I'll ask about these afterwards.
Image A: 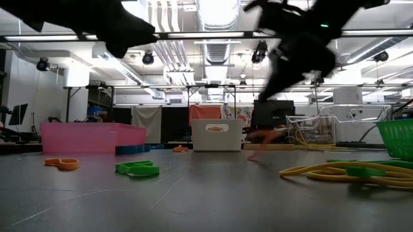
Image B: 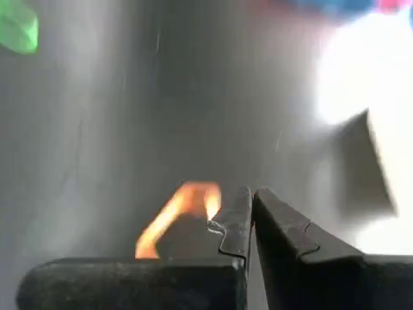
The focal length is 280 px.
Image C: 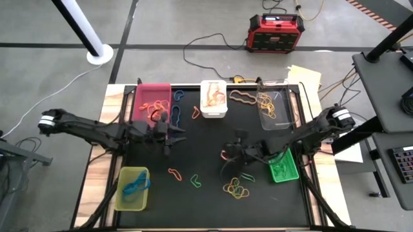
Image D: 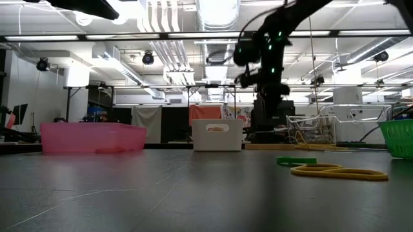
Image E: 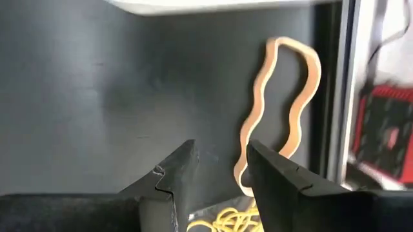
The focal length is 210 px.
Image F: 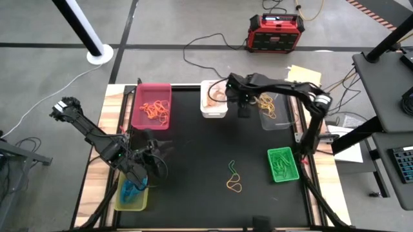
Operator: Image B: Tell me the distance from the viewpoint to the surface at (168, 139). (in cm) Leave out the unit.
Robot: 20.5
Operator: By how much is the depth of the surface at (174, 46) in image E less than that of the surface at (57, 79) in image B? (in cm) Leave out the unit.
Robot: 3.1
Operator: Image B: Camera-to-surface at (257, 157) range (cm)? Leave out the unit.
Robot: 22.1
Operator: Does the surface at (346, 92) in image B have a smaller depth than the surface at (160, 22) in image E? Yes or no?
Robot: no
